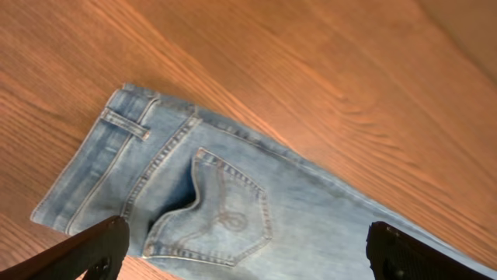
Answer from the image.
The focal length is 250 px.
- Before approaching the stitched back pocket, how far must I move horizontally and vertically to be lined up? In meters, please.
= left 0.047 and down 0.180
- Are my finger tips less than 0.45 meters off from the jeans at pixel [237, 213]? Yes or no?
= Yes
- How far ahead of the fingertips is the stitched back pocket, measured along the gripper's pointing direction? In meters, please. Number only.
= 0.172
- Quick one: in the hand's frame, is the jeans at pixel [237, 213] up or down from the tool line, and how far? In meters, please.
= down 0.165
